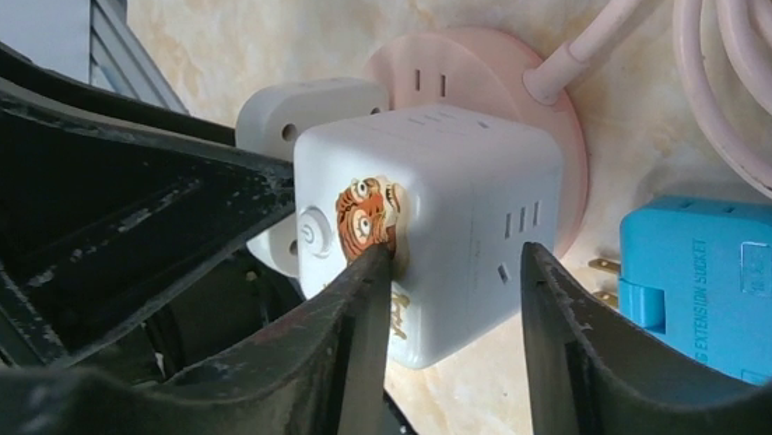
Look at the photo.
Input: To reach the white adaptor at (x=427, y=179) starting at the blue plug at (x=723, y=260), which would be the wrong way to move in the image, left or right?
Output: right
Input: Suppose someone rolled the white adaptor at (x=427, y=179) directly at the blue plug at (x=723, y=260). Would it head toward the left or right of the photo?
Output: right
Input: Compared with the blue plug at (x=723, y=260), does the white adaptor at (x=427, y=179) have more room between it and the photo's bottom edge?
Output: yes
